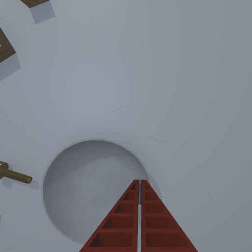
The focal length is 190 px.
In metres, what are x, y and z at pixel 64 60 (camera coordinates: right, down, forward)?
(-0.097, -0.104, 0.315)

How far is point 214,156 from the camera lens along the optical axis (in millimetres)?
303

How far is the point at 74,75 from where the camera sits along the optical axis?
1.037ft

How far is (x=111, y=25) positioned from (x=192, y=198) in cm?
31.0

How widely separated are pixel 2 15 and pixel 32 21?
47mm

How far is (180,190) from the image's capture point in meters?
0.31

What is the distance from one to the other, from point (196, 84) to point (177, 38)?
78mm

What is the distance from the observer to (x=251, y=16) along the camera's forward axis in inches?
10.88

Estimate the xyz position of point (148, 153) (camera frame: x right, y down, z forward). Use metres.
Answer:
(0.038, 0.045, 0.314)

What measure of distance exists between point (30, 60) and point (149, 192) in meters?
0.29

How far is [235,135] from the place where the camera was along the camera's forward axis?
296 millimetres

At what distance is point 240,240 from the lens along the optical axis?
0.31m

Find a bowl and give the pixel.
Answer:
(88,185)

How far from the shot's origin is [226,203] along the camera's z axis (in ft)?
1.01

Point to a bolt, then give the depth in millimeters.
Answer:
[4, 171], 324 millimeters

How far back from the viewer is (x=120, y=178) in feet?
1.05
